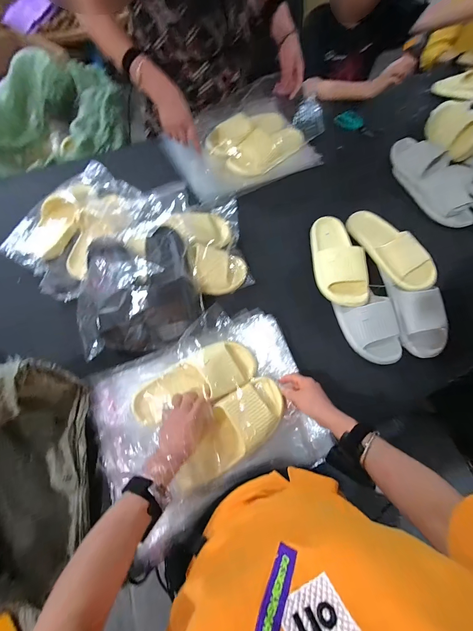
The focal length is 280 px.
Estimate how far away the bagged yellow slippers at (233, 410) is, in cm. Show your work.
Edge pixels: (140, 422), (252, 352)
Real span ~ 24.1 cm
Apparent span = sqrt((252 - 140)**2 + (422 - 352)**2) = 132 px
Depth = focal length * real span / apparent span = 280 * 24.1 / 132 = 51.1 cm
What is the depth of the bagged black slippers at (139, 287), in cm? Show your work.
Edge pixels: (152, 227), (152, 351)
Real span ~ 26.5 cm
Apparent span = 351 - 227 = 124 px
Depth = focal length * real span / apparent span = 280 * 26.5 / 124 = 59.8 cm
